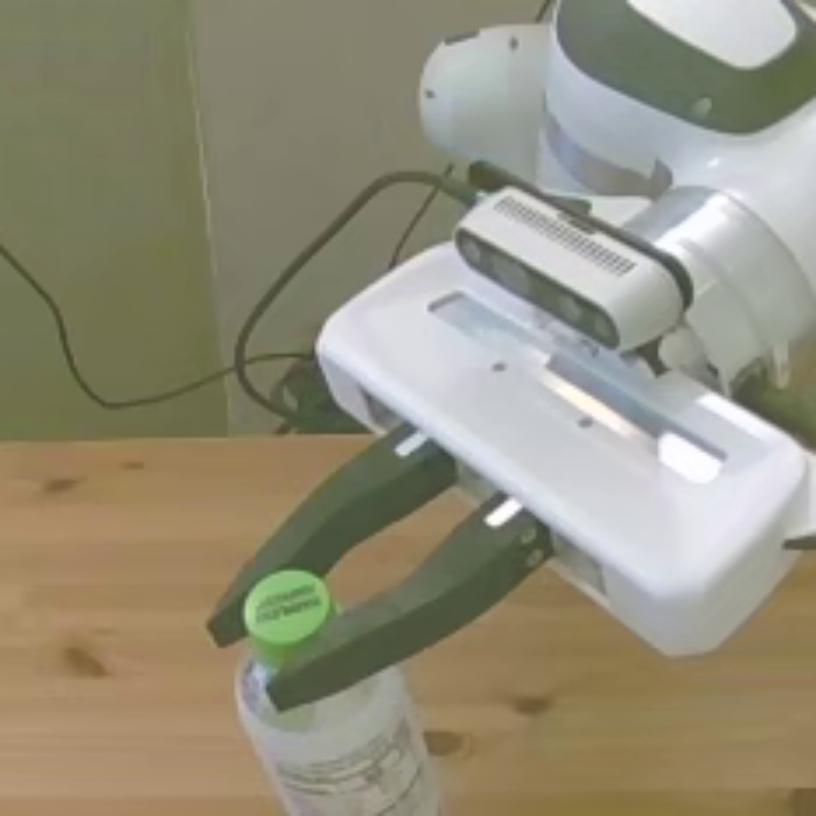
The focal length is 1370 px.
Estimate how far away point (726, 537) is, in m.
0.409
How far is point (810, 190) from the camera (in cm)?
47.3
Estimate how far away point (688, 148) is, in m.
0.493
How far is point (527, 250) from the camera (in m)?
0.504
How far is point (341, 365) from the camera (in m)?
0.514
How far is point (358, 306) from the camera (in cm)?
52.6
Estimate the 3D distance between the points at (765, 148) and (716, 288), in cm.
6.6
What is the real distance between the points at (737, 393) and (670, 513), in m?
0.066
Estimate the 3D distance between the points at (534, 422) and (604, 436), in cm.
2.6
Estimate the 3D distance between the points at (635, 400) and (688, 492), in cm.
4.8
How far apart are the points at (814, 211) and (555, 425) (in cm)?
11.8
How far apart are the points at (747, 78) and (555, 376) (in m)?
0.124
